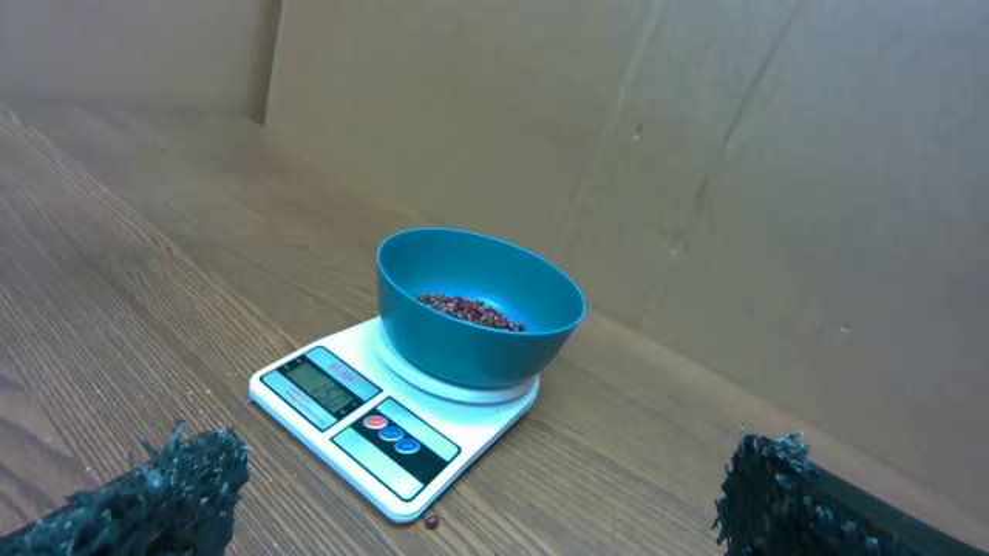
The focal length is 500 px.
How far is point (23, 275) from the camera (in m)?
0.39
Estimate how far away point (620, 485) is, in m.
0.38
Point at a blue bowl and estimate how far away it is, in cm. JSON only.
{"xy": [444, 261], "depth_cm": 46.4}
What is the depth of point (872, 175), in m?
0.48
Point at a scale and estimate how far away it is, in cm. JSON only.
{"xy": [396, 425], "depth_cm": 33.9}
